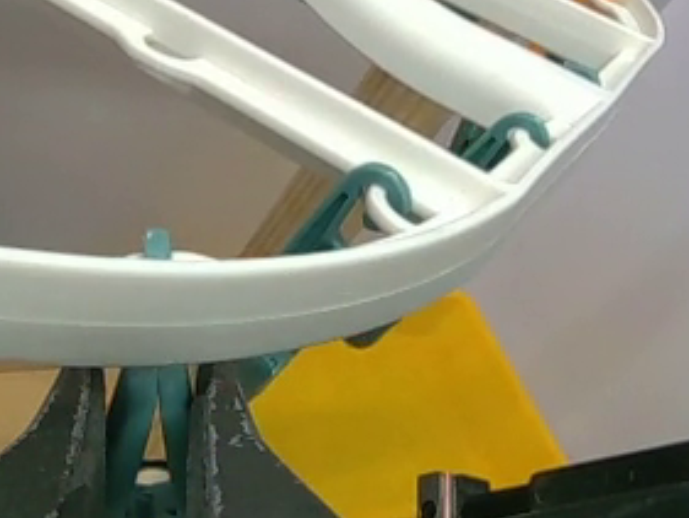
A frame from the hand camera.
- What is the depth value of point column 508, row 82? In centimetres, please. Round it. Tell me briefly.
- Point column 508, row 82 appears at a camera distance of 23 centimetres.
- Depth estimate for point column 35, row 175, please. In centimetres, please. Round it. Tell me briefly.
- The estimated depth of point column 35, row 175 from the camera is 70 centimetres.
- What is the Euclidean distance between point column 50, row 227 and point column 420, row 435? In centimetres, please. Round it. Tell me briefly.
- Measured point to point, point column 50, row 227 and point column 420, row 435 are 40 centimetres apart.
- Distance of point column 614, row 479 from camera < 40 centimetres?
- yes
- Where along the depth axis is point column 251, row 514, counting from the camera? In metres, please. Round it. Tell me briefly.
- From where the picture was taken, point column 251, row 514 is about 0.09 metres away.
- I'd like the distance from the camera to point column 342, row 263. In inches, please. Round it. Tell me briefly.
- Measured from the camera, point column 342, row 263 is 5 inches away.
